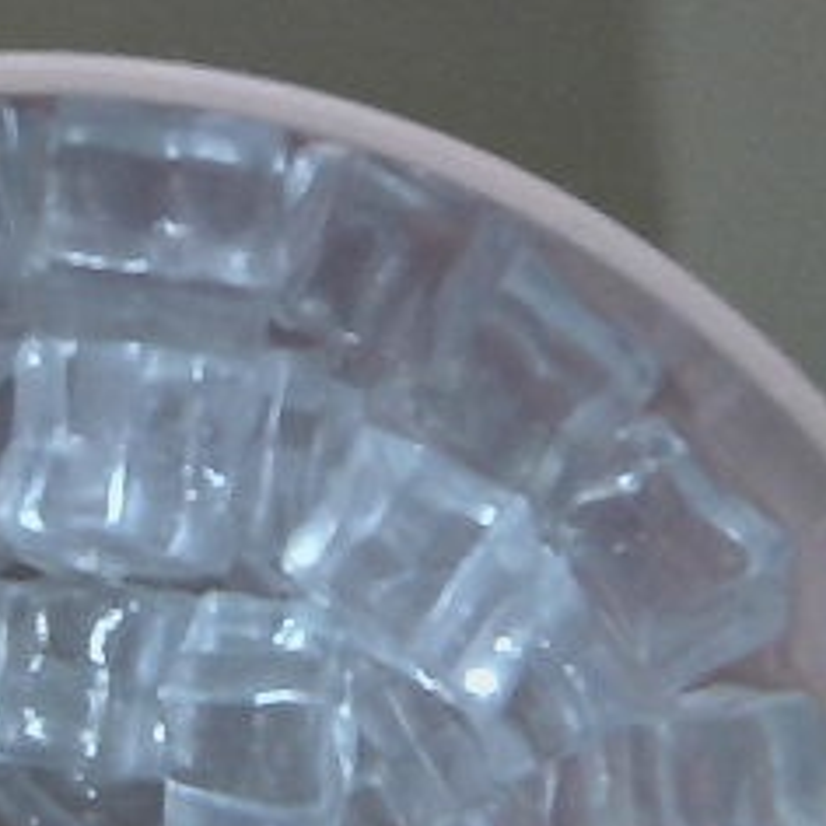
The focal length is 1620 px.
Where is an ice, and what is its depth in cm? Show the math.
Location: (257, 680)
Edges: (166, 724), (351, 724)
Size in the image = 351 - 166 = 185 px
True size ≈ 2.3 cm
Distance = focal length × true size / size in the image = 1620 × 2.3 / 185 = 20.1 cm
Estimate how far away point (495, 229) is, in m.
0.172
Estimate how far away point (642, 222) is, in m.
0.244
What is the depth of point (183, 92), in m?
0.162
